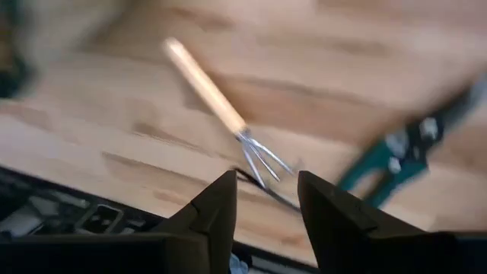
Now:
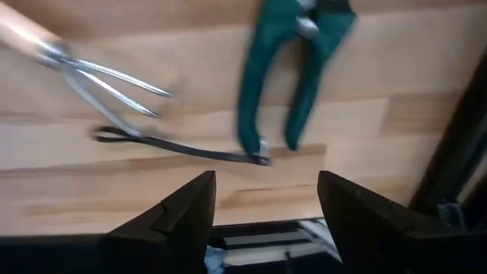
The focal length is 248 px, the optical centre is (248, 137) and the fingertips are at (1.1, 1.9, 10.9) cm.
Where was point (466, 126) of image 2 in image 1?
out of view
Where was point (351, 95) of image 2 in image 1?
[407, 207]
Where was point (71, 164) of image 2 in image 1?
[202, 180]
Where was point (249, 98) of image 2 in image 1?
[342, 187]
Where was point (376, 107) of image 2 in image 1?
[423, 219]
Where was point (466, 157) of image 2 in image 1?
out of view
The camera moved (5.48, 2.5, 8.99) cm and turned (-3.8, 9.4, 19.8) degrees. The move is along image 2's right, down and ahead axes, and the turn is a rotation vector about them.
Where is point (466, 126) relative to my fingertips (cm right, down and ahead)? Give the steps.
Match in image 1: out of view, so can't triangulate
Depth by eye ≈ 17.0 cm
Right of the camera ≈ 15.2 cm
Down from the camera ≈ -0.8 cm
From the fingertips = (right, down, depth) - fingertips = (15.2, -0.8, 17.0) - (1.1, 1.9, 10.9) = (14.1, -2.7, 6.1) cm
Between the fingers? no
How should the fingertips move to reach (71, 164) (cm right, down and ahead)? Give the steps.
Match in image 1: (202, 180)
Lens distortion: small
With the camera's turn undone = (202, 180) rotated by (3.8, -9.4, -19.8) degrees = (175, 185)
Parallax in x = 175 - 71 = 104 px
Pixels from centre = 175 - 248 = -73 px
Depth = (focal length · move right - pixels from centre · move ahead) / parallax = (248 · 5.48 - (-73) · 8.99) / 104 = (1359.04 - (-656.27)) / 104 = 2015.31 / 104 = 19.4 cm
Right of the camera ≈ -14.1 cm
Down from the camera ≈ 2.2 cm
From the fingertips = (right, down, depth) - fingertips = (-14.1, 2.2, 19.4) - (1.1, 1.9, 10.9) = (-15.2, 0.3, 8.5) cm
Between the fingers? no
